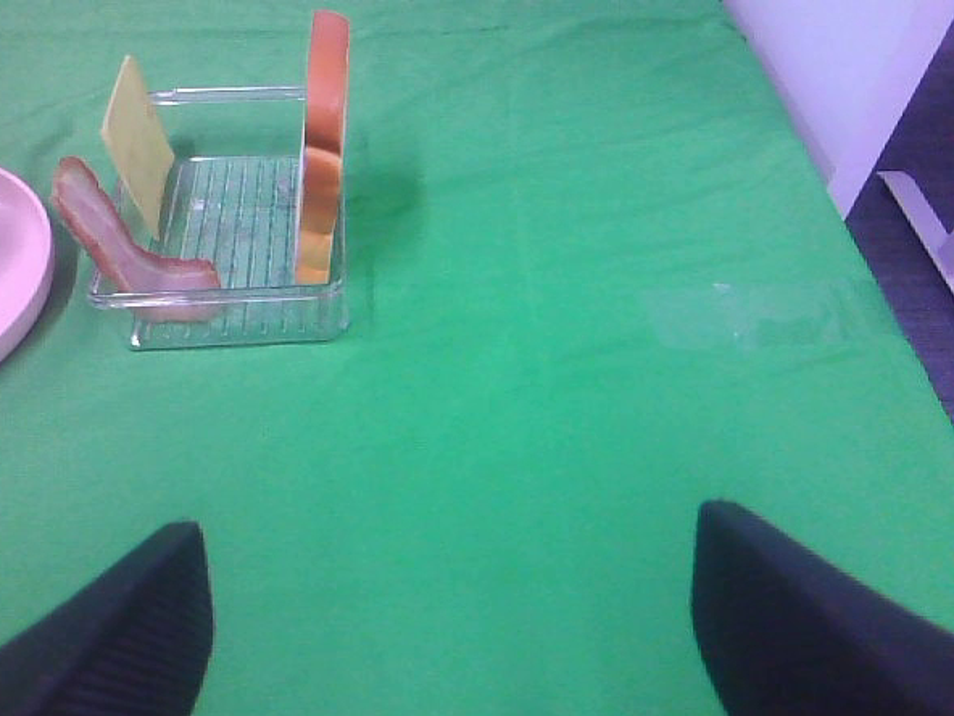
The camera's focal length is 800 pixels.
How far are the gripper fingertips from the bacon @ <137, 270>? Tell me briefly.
Something like 37.7 centimetres.
